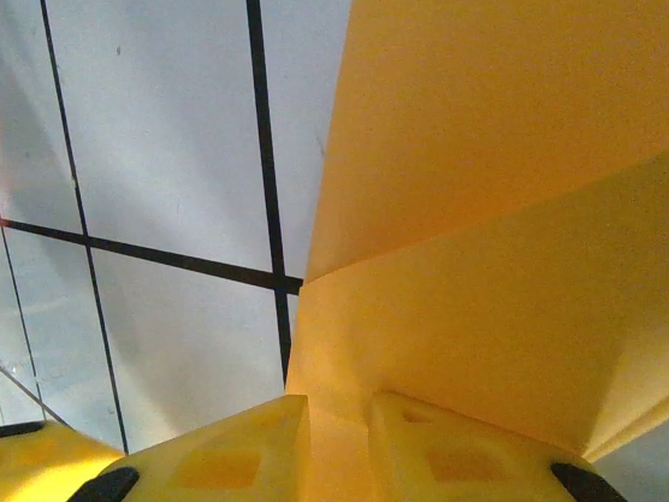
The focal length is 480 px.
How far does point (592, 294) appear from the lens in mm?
61

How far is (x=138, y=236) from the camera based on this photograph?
0.465ft

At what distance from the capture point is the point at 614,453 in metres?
0.066

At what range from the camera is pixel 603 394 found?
0.207ft

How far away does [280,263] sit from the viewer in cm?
10.3

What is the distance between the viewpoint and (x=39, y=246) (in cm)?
20.2

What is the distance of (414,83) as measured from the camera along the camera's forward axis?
0.071 m

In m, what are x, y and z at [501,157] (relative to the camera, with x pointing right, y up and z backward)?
(0.023, 0.013, -0.064)

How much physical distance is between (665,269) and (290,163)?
6.4 cm

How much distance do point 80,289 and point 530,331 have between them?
0.171 metres

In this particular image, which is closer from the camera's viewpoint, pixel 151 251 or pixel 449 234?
pixel 449 234

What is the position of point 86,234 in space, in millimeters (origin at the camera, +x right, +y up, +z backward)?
(-88, 6, -167)

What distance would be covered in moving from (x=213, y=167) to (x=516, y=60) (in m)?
0.072

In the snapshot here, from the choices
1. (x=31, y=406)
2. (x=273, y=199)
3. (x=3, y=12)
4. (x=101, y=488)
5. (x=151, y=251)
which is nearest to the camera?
(x=101, y=488)

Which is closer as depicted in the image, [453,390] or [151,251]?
[453,390]

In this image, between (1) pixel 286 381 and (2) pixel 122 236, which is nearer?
(1) pixel 286 381

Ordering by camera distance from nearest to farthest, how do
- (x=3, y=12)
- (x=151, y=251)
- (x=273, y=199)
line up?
(x=273, y=199), (x=151, y=251), (x=3, y=12)

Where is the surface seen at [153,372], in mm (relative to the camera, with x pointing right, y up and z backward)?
(-60, -40, -157)

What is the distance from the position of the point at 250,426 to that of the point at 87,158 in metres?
0.118

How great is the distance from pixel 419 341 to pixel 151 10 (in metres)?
0.099

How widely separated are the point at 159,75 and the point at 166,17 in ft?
0.045

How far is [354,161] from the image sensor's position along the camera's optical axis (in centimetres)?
8.1

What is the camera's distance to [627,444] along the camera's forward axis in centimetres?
6.4
